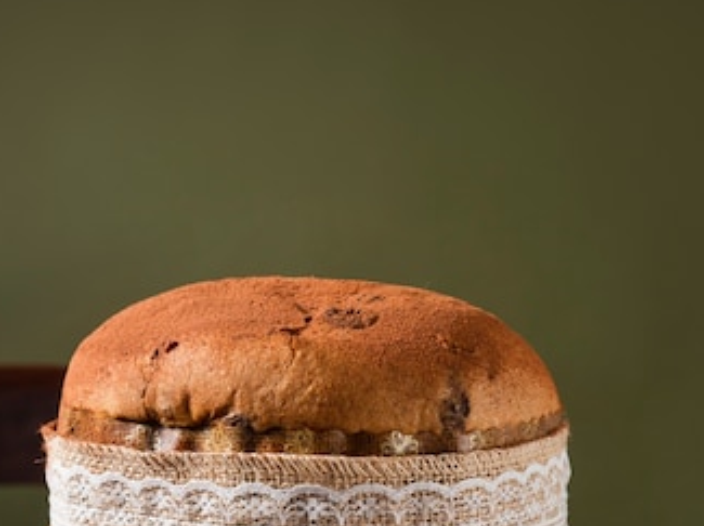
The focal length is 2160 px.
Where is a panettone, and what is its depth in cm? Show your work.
Location: (306, 503)
Edges: (50, 494), (566, 507)
Size in pixels = √((566 - 50)² + (507 - 494)²) = 516 px
Real size ≈ 20.1 cm
Distance = focal length × real size / size in pixels = 2160 × 20.1 / 516 = 84.1 cm
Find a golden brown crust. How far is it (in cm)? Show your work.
Location: (310, 364)
Edges: (72, 356), (549, 373)
Size in pixels = √((549 - 72)² + (373 - 356)²) = 477 px
Real size ≈ 18.8 cm
Distance = focal length × real size / size in pixels = 2160 × 18.8 / 477 = 85.1 cm
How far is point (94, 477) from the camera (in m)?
0.859
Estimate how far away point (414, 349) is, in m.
0.841
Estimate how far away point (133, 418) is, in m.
0.861
